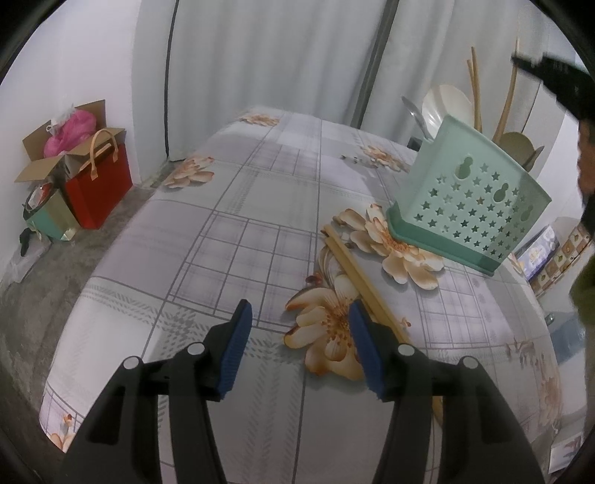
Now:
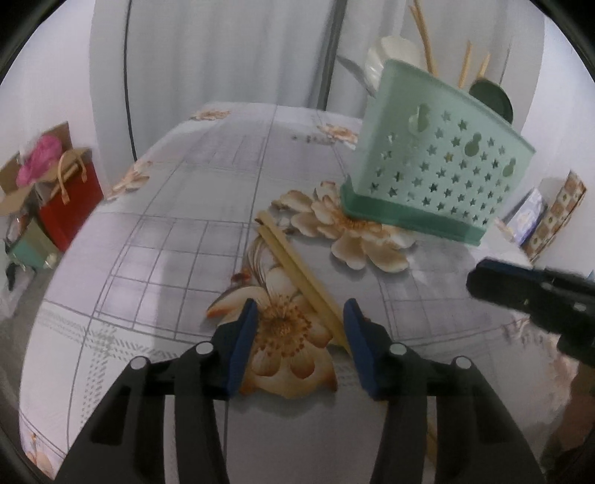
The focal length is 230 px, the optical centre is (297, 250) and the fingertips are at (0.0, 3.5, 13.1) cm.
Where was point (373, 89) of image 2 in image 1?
[428, 133]
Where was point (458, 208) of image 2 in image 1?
[480, 242]
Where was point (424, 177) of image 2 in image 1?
[458, 214]
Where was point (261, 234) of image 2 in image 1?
[328, 244]
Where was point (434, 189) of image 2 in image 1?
[464, 225]
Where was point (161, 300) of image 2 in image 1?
[242, 291]
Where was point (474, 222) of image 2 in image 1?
[491, 255]
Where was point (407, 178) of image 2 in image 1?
[445, 213]
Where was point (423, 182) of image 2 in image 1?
[457, 218]
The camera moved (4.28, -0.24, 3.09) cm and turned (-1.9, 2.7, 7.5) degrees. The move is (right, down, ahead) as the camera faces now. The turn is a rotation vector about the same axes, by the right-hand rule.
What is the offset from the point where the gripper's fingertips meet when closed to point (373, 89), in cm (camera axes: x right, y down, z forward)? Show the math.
In image 1: (428, 133)
Lens distortion: too large to triangulate
Depth: about 15.3 cm
Right of the camera: about 6.5 cm
Down from the camera: about -13.9 cm
Offset = (right, down, depth) - fingertips = (6.5, -13.9, 15.3) - (0.0, 3.5, 13.1) = (6.5, -17.4, 2.2) cm
Would the fingertips close on that exact spot? no
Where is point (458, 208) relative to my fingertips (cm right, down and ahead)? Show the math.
In image 1: (480, 242)
Lens distortion: too large to triangulate
Depth: about 18.6 cm
Right of the camera: about 16.1 cm
Down from the camera: about -4.3 cm
Offset = (right, down, depth) - fingertips = (16.1, -4.3, 18.6) - (0.0, 3.5, 13.1) = (16.1, -7.8, 5.5) cm
Would the fingertips close on that exact spot? no
